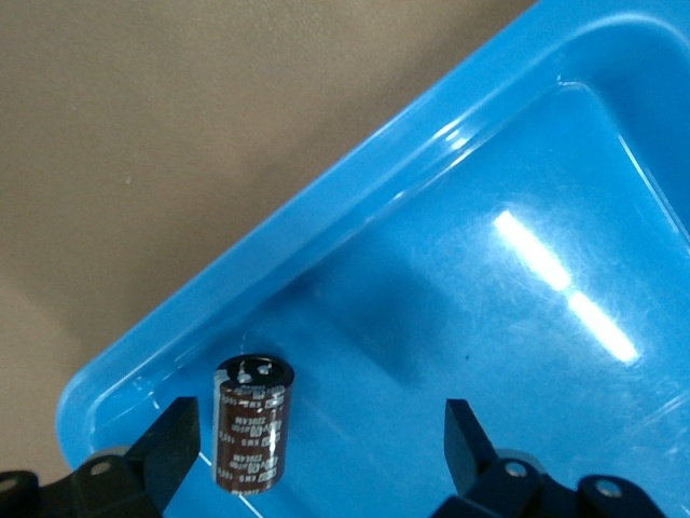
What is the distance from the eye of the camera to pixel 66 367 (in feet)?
0.616

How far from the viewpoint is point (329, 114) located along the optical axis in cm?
15.1

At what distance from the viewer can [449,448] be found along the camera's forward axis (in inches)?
5.67

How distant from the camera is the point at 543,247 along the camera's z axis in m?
0.156

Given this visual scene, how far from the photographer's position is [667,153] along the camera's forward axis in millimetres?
136

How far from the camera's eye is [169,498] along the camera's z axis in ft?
0.418

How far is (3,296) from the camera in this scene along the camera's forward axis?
0.181 metres

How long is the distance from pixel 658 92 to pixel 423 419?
0.143 metres

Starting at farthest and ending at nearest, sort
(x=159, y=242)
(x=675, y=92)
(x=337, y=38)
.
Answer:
1. (x=159, y=242)
2. (x=337, y=38)
3. (x=675, y=92)

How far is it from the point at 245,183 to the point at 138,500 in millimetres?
109

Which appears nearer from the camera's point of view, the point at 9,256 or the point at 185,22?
the point at 185,22

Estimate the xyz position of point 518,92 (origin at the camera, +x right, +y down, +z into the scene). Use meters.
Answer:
(0.053, -0.054, 0.130)

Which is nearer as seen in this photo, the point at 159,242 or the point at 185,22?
the point at 185,22

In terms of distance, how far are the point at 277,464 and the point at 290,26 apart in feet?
0.534

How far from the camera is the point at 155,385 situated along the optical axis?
0.179 m

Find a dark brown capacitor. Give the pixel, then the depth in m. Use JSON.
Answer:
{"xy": [251, 423], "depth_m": 0.151}

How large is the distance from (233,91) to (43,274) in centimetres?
11.4

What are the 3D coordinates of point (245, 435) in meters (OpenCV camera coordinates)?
(-0.038, 0.063, 0.152)
